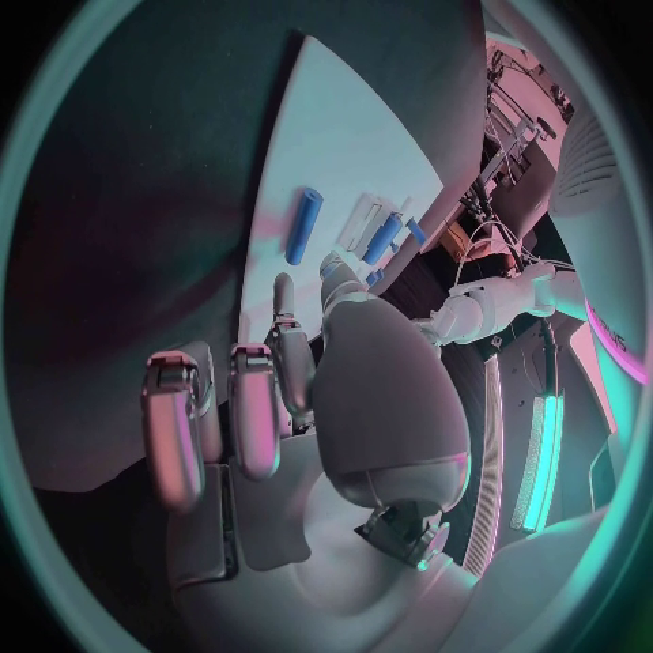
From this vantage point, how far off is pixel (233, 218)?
About 9.8 cm

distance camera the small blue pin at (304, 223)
About 11.9 cm

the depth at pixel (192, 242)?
About 8.9 cm

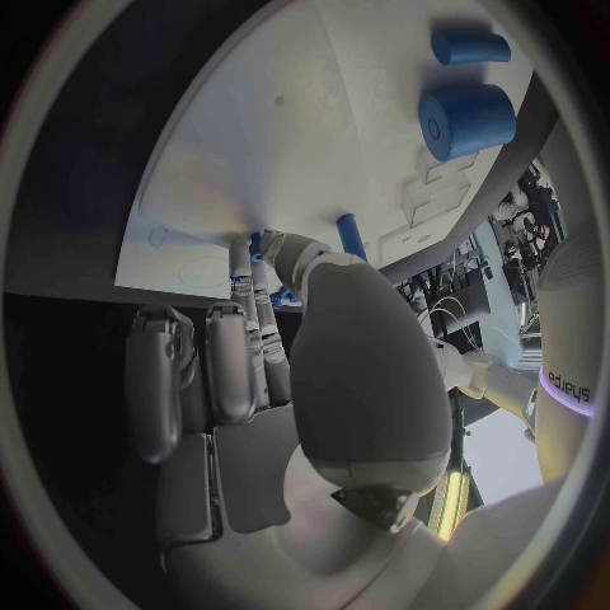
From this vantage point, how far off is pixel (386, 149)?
About 8.8 cm

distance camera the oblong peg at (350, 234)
About 12.7 cm

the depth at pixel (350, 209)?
About 13.9 cm

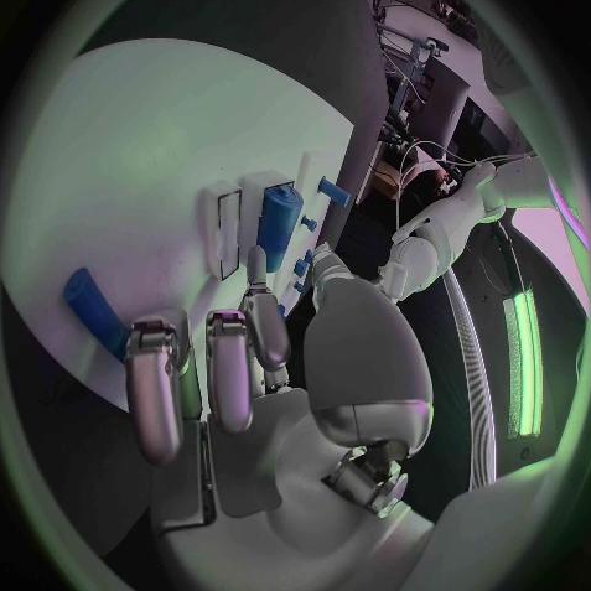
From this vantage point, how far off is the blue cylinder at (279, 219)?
About 11.5 cm

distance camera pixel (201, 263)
About 10.7 cm

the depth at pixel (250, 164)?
About 10.1 cm

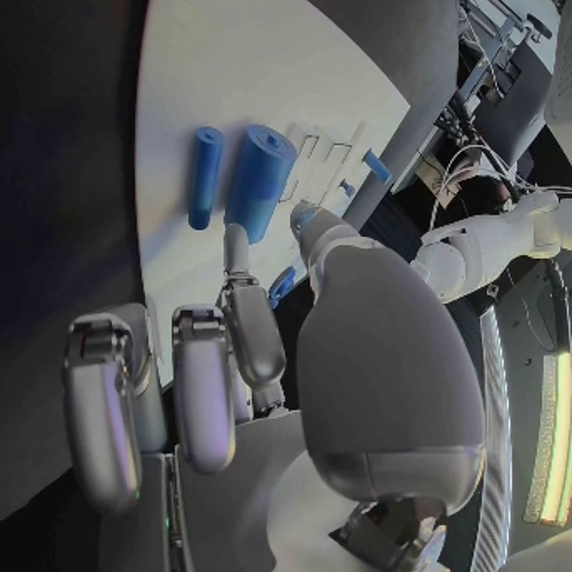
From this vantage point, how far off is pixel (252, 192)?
About 12.7 cm

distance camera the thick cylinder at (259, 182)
About 12.3 cm

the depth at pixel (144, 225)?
About 11.3 cm

